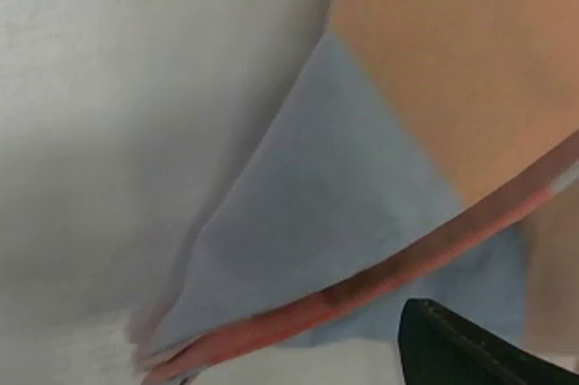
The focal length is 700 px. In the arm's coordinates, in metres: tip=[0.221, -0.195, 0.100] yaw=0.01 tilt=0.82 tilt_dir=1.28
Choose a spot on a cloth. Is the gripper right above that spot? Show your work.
Cloth: pixel (515, 115)
Where the gripper would land: (134, 262)
Gap right in the picture ≈ 0.085 m
Gap up in the picture ≈ 0.044 m
Picture right, in the arm's axes = (cos(yaw), sin(yaw)) = (cos(0.01), sin(0.01)) = (1.000, 0.010)
Picture up, in the arm's axes = (-sin(yaw), cos(yaw)) = (-0.010, 1.000)
Move = gap right * picture right + gap up * picture up = 0.085 * (1.000, 0.010) + 0.044 * (-0.010, 1.000) = (0.085, 0.045) m
Target = tip + move = (0.221, -0.195) + (0.085, 0.045) = (0.306, -0.150) m
Distance to move = sqrt(0.085^2 + 0.045^2) = 0.096 m
Lined up (within 0.02 m)? 0.096 >= 0.02, so no
